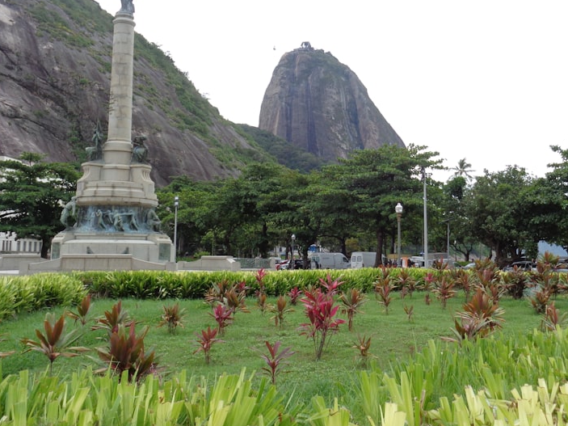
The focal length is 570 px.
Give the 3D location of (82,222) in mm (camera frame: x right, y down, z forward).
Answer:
(-7599, 344, 22546)

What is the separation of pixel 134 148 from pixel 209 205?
56.4 feet

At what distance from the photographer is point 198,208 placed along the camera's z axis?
42.8 metres

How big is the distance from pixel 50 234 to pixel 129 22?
15940 millimetres

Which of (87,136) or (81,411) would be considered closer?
(81,411)

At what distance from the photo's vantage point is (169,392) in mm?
2900

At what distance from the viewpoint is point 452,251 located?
77302mm

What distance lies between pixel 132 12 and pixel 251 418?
2542cm

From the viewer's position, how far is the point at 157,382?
3043mm

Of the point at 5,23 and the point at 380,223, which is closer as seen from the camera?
the point at 380,223

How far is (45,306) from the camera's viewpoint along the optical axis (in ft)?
40.3

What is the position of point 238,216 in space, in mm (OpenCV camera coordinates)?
(-3019, 198, 39434)

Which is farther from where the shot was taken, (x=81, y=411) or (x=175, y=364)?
(x=175, y=364)

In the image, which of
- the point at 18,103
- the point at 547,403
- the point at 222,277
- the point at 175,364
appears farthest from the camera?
the point at 18,103

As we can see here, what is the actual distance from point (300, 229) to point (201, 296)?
21.8m

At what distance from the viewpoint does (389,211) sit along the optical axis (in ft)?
93.9

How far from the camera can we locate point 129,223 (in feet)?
72.6

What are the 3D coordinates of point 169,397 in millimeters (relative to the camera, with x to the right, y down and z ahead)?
(-550, 891, 2885)

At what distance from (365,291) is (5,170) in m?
31.7

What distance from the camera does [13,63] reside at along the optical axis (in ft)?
246

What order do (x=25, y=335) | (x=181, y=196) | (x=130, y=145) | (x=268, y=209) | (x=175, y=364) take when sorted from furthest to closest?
1. (x=181, y=196)
2. (x=268, y=209)
3. (x=130, y=145)
4. (x=25, y=335)
5. (x=175, y=364)

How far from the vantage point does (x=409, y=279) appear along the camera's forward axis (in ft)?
48.0

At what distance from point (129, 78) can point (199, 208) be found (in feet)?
61.0
